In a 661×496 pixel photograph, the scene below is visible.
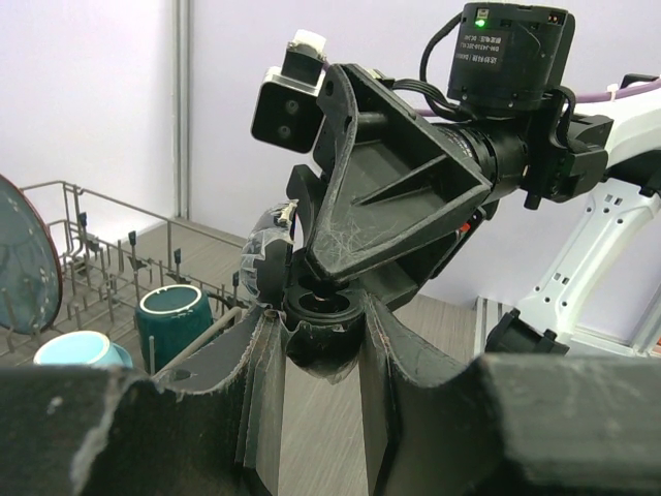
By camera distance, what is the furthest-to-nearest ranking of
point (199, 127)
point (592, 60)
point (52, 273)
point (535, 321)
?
point (199, 127) → point (592, 60) → point (535, 321) → point (52, 273)

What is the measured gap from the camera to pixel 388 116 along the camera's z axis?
0.617ft

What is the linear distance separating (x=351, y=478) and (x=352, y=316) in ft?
1.307

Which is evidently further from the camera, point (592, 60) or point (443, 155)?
point (592, 60)

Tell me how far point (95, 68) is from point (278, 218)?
0.763 m

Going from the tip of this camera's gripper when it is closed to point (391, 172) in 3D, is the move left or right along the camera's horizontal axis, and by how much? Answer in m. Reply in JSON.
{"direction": "right", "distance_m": 0.030}

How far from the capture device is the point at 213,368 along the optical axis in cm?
7.6

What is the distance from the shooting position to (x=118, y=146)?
0.784 m

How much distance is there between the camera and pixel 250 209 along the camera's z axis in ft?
3.070

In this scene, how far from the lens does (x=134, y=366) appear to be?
51.0 centimetres

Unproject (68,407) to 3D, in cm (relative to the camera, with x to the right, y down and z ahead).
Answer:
(-2.1, 1.2, 3.2)

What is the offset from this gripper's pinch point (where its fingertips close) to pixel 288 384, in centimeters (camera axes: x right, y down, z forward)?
(-5.4, 16.3, 39.5)

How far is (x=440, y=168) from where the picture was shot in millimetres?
175

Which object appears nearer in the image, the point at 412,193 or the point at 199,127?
the point at 412,193

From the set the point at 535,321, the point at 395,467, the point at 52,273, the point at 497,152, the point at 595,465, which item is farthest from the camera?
the point at 535,321

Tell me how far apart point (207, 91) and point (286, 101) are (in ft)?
2.346

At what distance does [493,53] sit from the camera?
0.221 m

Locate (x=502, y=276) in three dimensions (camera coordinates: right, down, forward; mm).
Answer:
(340, 52, 803)

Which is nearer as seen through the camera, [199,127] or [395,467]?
[395,467]

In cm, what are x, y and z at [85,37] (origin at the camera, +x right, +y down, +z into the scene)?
(-40.7, -35.0, 66.1)

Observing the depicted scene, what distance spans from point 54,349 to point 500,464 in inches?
16.02

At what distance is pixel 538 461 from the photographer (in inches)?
1.16

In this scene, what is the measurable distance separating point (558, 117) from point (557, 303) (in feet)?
0.923

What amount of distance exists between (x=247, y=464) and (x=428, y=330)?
2.200 ft

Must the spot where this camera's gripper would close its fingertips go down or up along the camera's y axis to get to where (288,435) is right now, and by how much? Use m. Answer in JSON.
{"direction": "down", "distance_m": 0.199}

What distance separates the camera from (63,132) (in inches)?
26.45

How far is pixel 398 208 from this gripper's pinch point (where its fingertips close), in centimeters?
4.9
